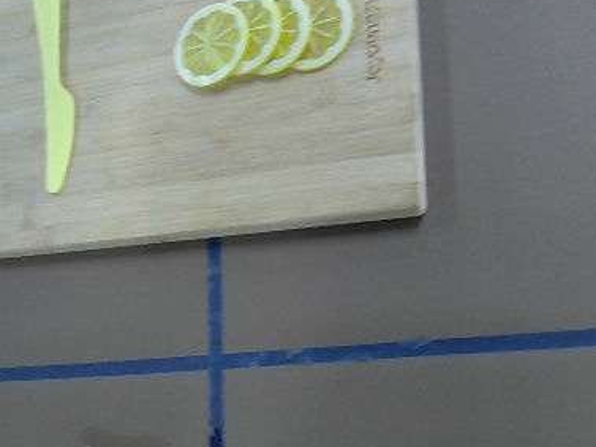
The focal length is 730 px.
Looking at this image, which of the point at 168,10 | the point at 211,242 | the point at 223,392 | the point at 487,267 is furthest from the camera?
the point at 168,10

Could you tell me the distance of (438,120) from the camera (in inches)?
18.38

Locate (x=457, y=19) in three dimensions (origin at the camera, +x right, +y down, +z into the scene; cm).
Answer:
(10.3, -13.1, 48.0)

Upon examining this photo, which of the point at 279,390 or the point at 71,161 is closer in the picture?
the point at 279,390

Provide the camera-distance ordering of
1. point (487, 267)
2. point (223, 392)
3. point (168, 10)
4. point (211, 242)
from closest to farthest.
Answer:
point (487, 267)
point (223, 392)
point (211, 242)
point (168, 10)

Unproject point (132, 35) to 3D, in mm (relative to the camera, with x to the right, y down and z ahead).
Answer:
(-118, -133, 534)

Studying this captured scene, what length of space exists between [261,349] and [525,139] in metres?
0.209

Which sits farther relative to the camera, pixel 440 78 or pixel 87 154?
pixel 87 154

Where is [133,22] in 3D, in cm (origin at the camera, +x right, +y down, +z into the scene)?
(-11.7, -14.3, 53.6)

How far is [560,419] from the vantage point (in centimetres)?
40.1

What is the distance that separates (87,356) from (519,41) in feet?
1.151

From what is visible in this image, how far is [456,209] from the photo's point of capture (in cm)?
44.9

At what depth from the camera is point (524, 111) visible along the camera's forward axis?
0.452m

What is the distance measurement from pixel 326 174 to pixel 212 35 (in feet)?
0.422

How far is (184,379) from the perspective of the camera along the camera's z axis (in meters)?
0.474

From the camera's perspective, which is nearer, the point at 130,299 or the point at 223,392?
the point at 223,392

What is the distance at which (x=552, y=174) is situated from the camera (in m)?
0.437

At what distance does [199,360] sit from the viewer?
0.474m

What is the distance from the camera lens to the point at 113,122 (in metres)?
0.520

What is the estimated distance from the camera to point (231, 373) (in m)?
0.465

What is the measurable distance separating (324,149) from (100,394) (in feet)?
0.732

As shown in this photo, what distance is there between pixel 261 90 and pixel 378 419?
0.739 feet

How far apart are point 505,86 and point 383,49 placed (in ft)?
0.260
